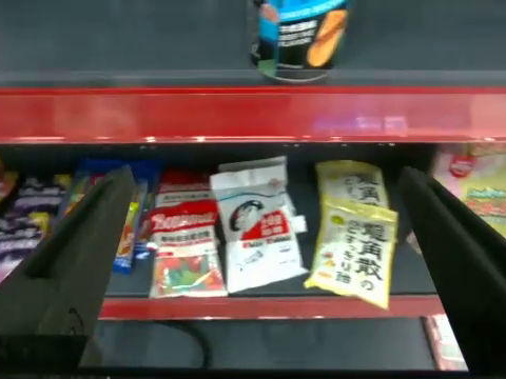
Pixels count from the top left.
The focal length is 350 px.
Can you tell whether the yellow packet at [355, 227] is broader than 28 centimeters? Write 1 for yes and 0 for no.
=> 0
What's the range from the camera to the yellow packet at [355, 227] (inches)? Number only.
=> 24.7
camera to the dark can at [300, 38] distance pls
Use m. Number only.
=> 0.221
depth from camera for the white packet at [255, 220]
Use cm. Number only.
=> 61.3
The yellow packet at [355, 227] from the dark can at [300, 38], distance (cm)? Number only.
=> 47.1
